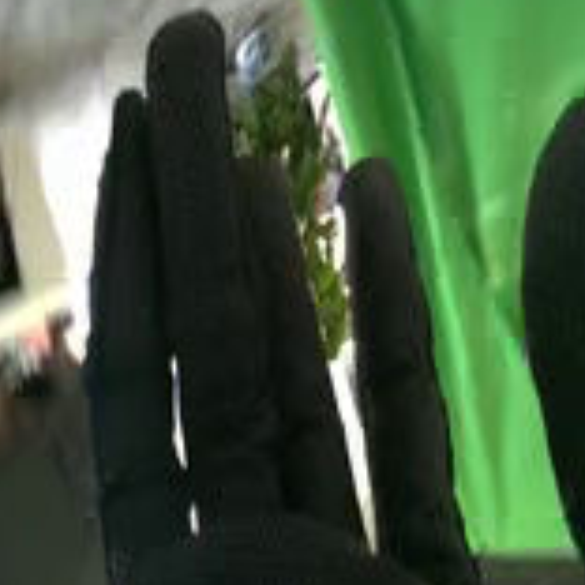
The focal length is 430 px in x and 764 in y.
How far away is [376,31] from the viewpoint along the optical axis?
1271mm

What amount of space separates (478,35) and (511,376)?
2.015 ft

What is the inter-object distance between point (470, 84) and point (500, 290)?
0.373 metres

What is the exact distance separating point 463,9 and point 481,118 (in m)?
0.176

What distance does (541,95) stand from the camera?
1.105 metres

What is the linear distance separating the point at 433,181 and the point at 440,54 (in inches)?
8.30

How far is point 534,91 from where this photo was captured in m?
1.112

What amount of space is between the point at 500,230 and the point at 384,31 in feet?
1.564

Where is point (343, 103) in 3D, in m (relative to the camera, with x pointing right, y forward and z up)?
(0.152, 1.303, 0.321)

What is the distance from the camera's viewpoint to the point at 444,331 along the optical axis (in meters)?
1.415

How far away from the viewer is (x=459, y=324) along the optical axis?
4.559 ft

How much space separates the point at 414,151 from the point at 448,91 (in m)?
0.138

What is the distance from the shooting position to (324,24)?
126.2 centimetres

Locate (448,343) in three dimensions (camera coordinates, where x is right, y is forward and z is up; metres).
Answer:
(0.520, 1.418, -0.097)

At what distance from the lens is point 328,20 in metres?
1.260

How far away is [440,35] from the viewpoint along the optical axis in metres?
1.194

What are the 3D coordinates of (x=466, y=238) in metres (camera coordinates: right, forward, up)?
(0.538, 1.317, 0.093)

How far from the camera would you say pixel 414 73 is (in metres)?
1.263
